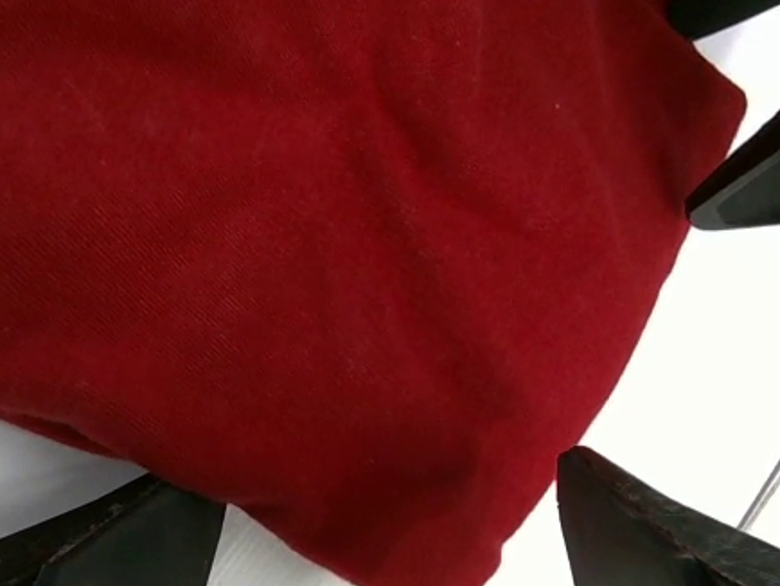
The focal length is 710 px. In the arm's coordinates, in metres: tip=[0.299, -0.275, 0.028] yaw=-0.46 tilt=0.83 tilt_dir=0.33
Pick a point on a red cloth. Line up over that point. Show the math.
Red cloth: at (299, 225)
Going straight down, the gripper lands at: (367, 445)
Gap right in the picture: about -0.011 m
Gap up in the picture: about 0.048 m
Picture right, in the arm's axes = (cos(yaw), sin(yaw)) = (cos(-0.46), sin(-0.46)) = (0.896, -0.444)
Picture up, in the arm's axes = (-sin(yaw), cos(yaw)) = (0.444, 0.896)
Move = gap right * picture right + gap up * picture up = -0.011 * (0.896, -0.444) + 0.048 * (0.444, 0.896) = (0.011, 0.048) m
Goal = tip + move = (0.299, -0.275) + (0.011, 0.048) = (0.310, -0.227) m
Length of the move = sqrt(0.011^2 + 0.048^2) = 0.049 m
Lined up already (within 0.02 m)? 0.049 >= 0.02, so no
